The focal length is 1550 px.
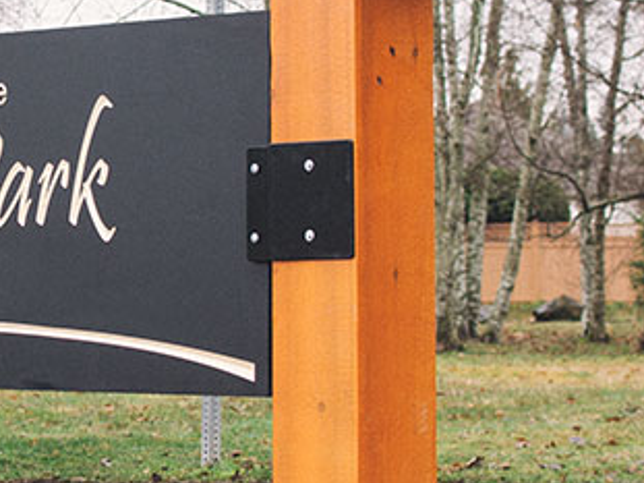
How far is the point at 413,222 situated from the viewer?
4.25m

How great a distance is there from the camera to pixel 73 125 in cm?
457

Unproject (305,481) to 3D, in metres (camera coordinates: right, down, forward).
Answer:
(-0.05, 0.64, 4.20)

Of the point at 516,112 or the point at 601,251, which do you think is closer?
the point at 601,251

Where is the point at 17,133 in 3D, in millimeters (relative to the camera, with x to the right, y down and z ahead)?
(-925, -329, 4653)

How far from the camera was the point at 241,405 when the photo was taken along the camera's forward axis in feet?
44.7

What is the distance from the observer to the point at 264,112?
4.29 m

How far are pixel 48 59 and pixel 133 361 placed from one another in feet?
3.16

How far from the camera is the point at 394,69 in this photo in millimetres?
4285

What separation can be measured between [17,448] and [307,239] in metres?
6.08

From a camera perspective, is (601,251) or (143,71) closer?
(143,71)

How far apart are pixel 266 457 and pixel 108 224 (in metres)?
5.45

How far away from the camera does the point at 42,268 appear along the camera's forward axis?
181 inches

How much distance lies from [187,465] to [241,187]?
15.9 ft

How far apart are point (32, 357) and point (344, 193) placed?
1128 millimetres

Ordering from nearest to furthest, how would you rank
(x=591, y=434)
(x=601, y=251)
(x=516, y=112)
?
(x=591, y=434) < (x=601, y=251) < (x=516, y=112)

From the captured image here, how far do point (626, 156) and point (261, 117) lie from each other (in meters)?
38.4

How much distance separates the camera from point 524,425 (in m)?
12.1

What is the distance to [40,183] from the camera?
4602 millimetres

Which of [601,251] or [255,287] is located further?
[601,251]

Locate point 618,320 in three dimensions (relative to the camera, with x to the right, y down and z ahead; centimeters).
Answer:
(629, 169, 3482)

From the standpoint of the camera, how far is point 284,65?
13.9ft

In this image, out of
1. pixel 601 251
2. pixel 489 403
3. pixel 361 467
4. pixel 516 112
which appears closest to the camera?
pixel 361 467
